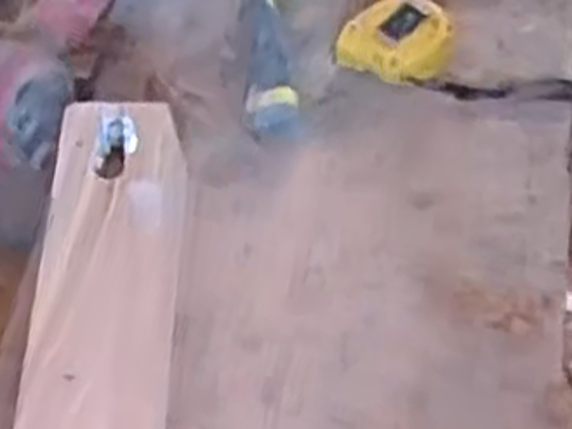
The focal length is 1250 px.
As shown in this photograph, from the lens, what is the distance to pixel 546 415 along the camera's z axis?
2.137 feet

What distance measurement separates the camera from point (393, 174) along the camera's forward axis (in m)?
0.737

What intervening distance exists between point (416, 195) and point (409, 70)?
0.083m

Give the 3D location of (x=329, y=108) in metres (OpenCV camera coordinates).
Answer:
(0.027, -0.065, 0.763)

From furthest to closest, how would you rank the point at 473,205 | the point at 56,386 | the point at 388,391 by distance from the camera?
the point at 473,205, the point at 388,391, the point at 56,386

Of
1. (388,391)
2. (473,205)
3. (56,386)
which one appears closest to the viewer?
(56,386)

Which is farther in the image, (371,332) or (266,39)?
(266,39)

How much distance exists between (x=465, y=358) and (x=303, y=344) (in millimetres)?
87

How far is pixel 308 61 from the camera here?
77.1 cm

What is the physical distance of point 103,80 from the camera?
0.789 m

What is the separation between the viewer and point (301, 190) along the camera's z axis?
28.73 inches

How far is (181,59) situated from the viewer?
79.6cm

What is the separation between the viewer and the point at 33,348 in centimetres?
59.4

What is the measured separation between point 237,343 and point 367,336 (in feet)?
0.232

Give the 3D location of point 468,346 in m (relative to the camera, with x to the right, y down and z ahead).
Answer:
(0.098, 0.071, 0.670)

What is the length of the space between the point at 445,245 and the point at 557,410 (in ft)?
0.381

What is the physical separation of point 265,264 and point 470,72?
185mm

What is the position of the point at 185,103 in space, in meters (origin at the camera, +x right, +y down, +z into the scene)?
(-0.062, -0.069, 0.773)

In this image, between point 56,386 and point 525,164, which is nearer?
point 56,386

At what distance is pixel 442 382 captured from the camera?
660 mm

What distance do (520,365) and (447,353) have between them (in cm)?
3.9

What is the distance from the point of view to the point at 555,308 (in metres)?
0.690

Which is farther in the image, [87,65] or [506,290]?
[87,65]
